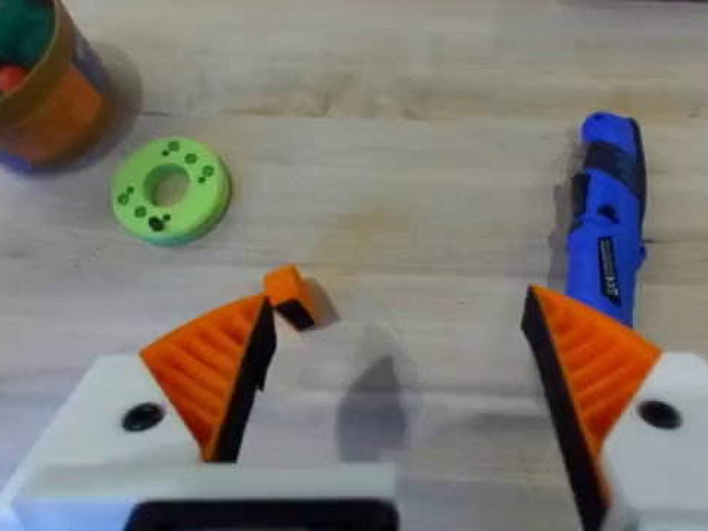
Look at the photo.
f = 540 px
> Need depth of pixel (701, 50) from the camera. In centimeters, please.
44.8
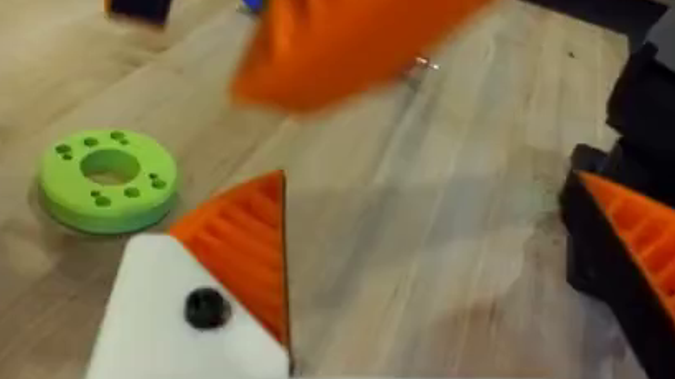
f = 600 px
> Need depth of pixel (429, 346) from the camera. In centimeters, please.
36.5
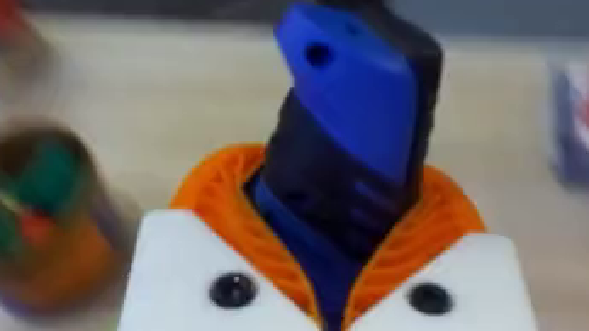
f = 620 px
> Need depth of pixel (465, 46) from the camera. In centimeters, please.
73.8
